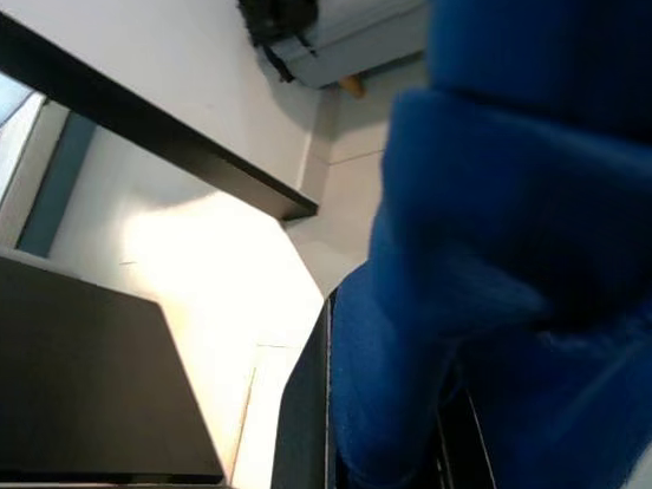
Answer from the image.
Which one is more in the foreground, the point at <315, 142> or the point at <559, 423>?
point at <559, 423>

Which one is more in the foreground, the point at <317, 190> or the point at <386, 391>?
point at <386, 391>

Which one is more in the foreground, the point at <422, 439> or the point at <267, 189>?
point at <422, 439>

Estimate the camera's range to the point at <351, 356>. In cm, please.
6.7

